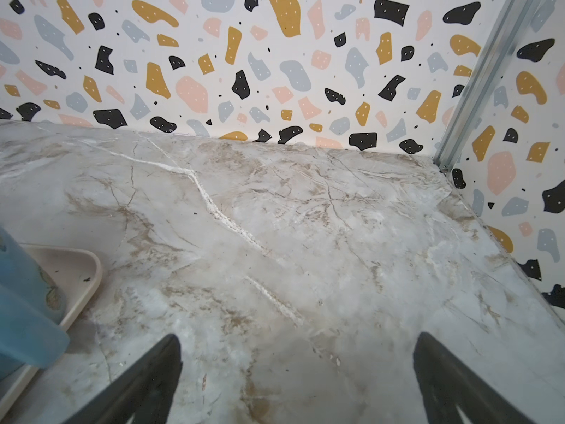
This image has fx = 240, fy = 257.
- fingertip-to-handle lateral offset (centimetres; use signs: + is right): -14.5
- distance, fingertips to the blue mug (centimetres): 14.9
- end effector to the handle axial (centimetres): 2.6
